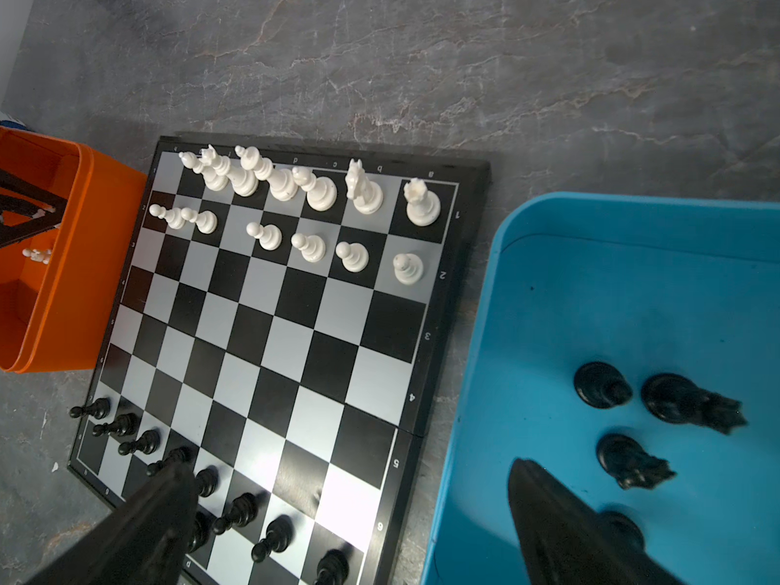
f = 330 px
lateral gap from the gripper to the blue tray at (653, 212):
109 mm right
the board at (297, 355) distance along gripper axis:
103 mm
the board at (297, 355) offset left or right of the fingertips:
31 mm left
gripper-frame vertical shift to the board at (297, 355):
38 mm down
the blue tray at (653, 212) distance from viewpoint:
116 mm
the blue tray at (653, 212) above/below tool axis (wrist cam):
58 mm up
